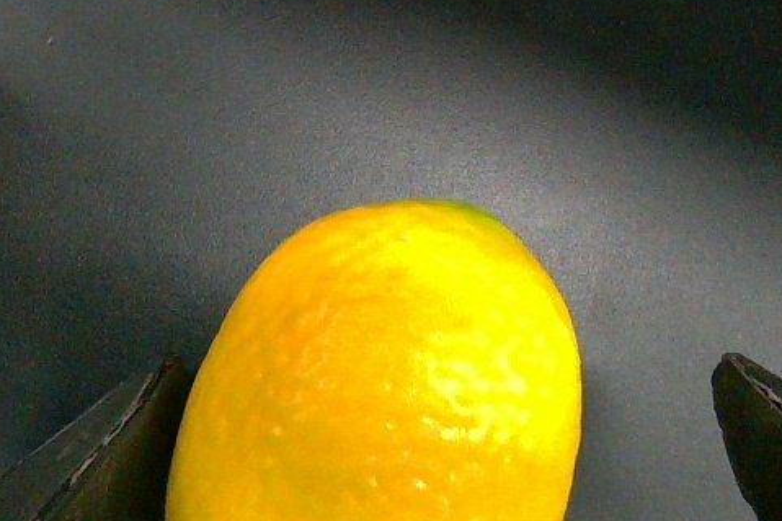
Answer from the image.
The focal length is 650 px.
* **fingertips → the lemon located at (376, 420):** 1.2in
